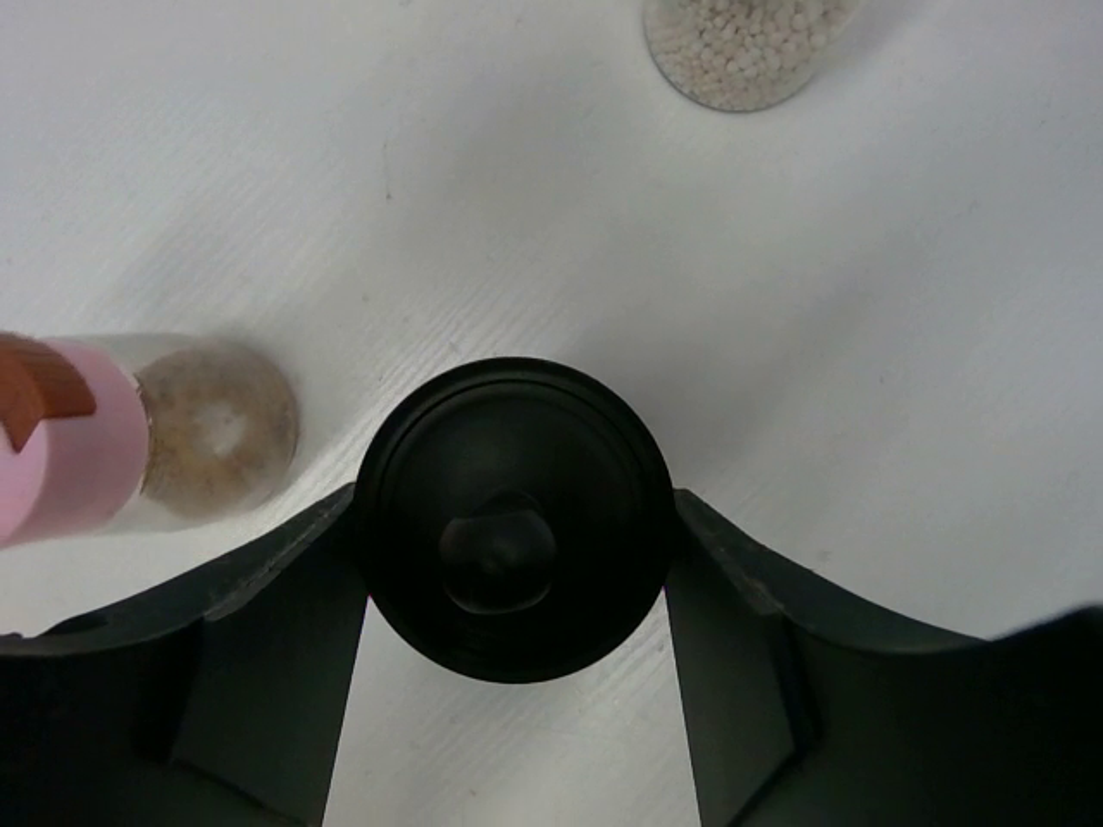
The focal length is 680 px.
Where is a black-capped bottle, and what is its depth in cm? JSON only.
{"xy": [510, 517], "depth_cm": 10.4}
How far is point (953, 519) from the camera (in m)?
0.230
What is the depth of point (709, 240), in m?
0.230
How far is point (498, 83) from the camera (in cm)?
23.0
